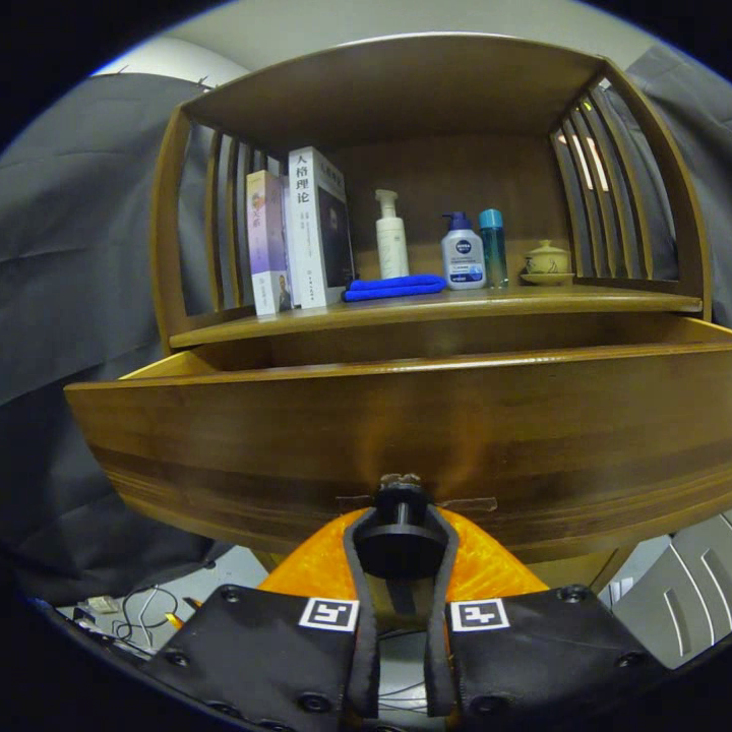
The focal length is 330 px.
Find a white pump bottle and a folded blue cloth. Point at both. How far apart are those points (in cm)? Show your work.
White pump bottle: at (390, 236), depth ≈ 45.0 cm
Folded blue cloth: at (393, 291), depth ≈ 41.9 cm
Offset across the image ≈ 11.1 cm
Depth offset = 45.0 - 41.9 = 3.1 cm
Distance = √(offset across the image² + depth offset²) = √(11.1² + 3.1²) = 11.5 cm
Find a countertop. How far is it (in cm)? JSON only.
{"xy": [564, 298], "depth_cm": 22.7}
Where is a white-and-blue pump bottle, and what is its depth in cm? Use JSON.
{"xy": [463, 252], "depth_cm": 44.3}
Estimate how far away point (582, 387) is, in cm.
11.5
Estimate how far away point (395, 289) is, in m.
0.42
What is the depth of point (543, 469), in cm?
13.0
